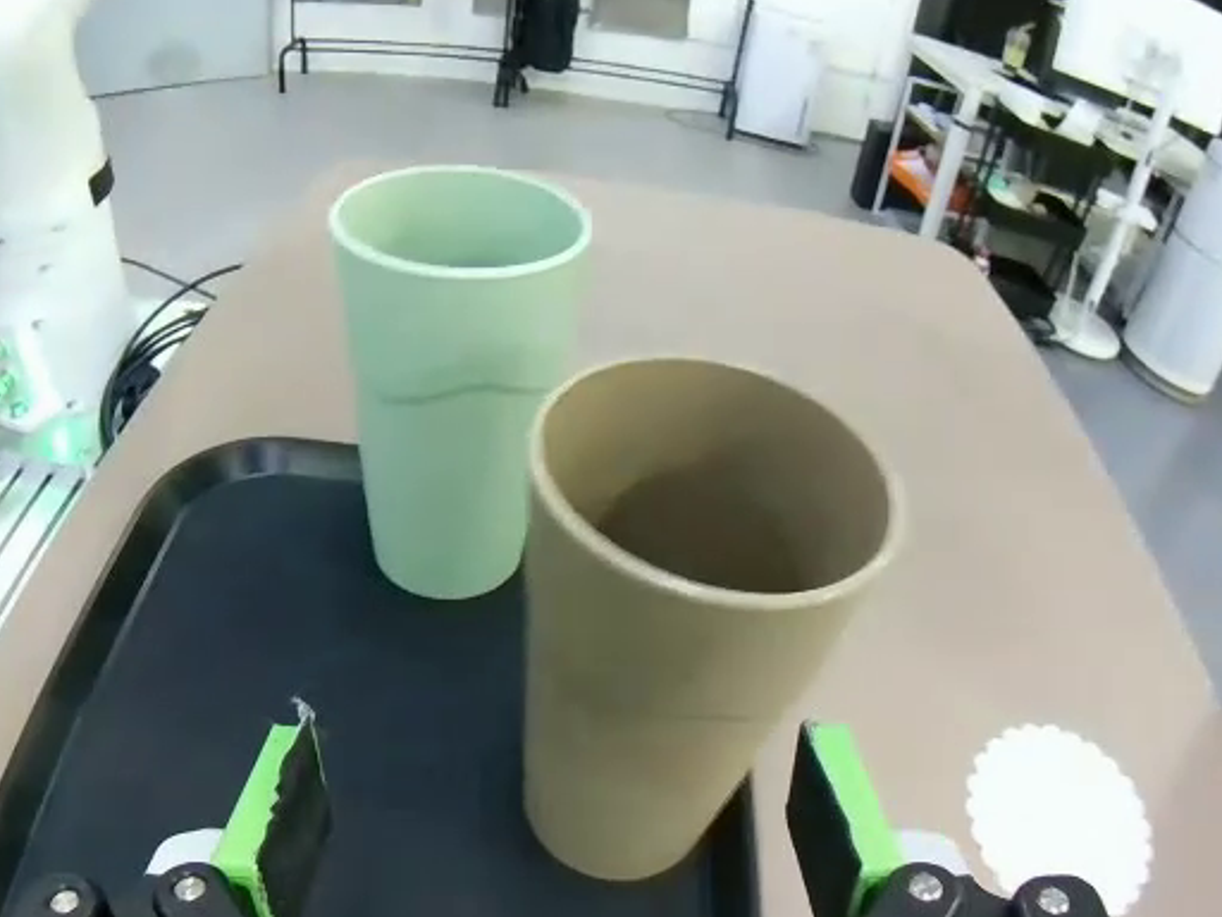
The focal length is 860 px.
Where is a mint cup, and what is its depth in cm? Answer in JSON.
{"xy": [461, 383], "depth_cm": 27.0}
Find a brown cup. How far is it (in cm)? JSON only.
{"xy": [700, 607], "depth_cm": 15.9}
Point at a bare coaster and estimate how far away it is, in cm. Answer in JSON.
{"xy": [1060, 815], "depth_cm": 29.8}
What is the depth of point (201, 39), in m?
3.42
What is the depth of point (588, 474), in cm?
22.9
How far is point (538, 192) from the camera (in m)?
0.29
